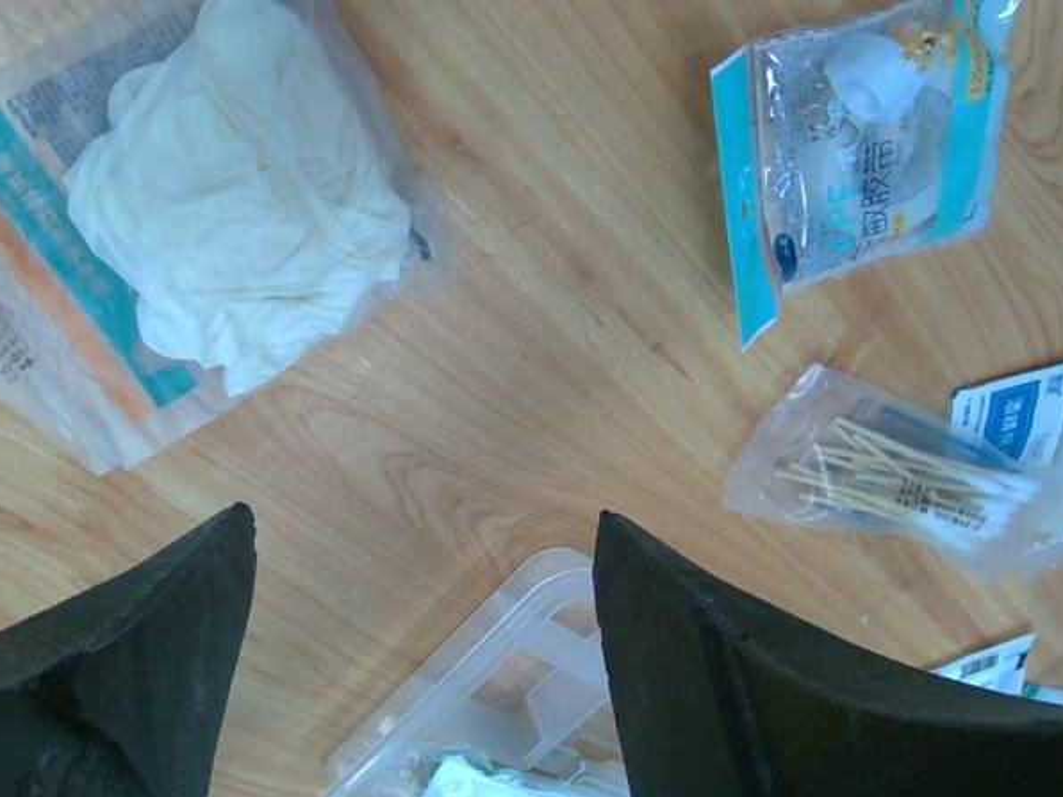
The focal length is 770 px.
For the white packet at pixel (856, 464), the width is 2 inches.
Measured from the camera, the white packet at pixel (856, 464) is 11 inches away.
